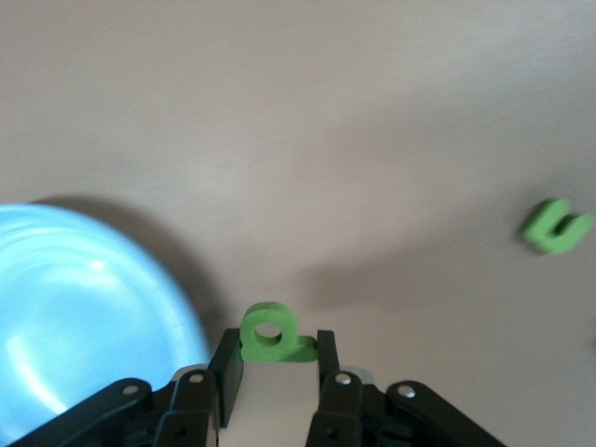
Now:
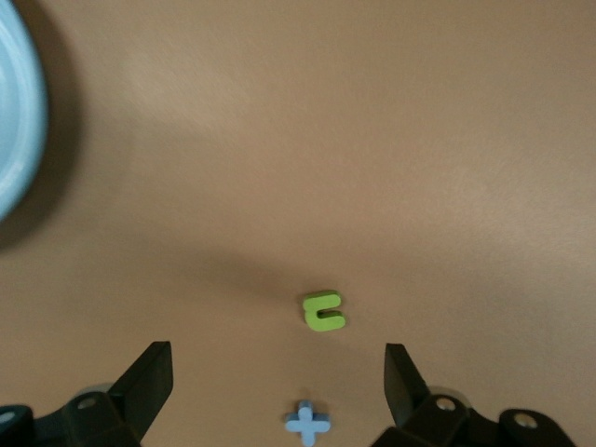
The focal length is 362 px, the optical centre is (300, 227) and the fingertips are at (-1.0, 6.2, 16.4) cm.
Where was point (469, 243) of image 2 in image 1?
out of view
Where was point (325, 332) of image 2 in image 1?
[579, 243]
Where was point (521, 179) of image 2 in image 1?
out of view
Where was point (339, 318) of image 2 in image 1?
[581, 218]
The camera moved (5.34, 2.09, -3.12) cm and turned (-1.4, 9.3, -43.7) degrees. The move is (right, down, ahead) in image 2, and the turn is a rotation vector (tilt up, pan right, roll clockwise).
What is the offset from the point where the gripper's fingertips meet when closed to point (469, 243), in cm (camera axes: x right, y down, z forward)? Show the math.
Same point in image 1: out of view, so can't triangulate
Depth ≈ 22.7 cm
Right of the camera = (x - centre x) × depth / focal length = (469 - 300) × 22.7 / 362 = 10.6 cm
Down from the camera = (y - centre y) × depth / focal length = (243 - 227) × 22.7 / 362 = 1.0 cm
Offset = (right, down, depth) - fingertips = (10.6, 1.0, 22.7) - (-1.0, 6.2, 16.4) = (11.6, -5.2, 6.3) cm
Would the fingertips close on that exact spot? no
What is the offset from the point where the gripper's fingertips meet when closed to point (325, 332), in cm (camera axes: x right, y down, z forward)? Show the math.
Same point in image 1: (579, 243)
Lens distortion: small
With the camera's turn undone = (579, 243) rotated by (1.4, -9.3, 43.7) degrees = (424, 384)
Parallax in x = 424 - 325 = 99 px
Pixels from centre = 424 - 300 = 124 px
Depth = (focal length × move right - pixels from centre × move ahead) / parallax = (362 × 5.34 - 124 × (-3.12)) / 99 = (1933.08 - (-386.88)) / 99 = 2319.96 / 99 = 23.4 cm
Right of the camera = (x - centre x) × depth / focal length = (325 - 300) × 23.4 / 362 = 1.6 cm
Down from the camera = (y - centre y) × depth / focal length = (332 - 227) × 23.4 / 362 = 6.8 cm
Offset = (right, down, depth) - fingertips = (1.6, 6.8, 23.4) - (-1.0, 6.2, 16.4) = (2.6, 0.6, 7.0) cm
Would the fingertips close on that exact spot? no
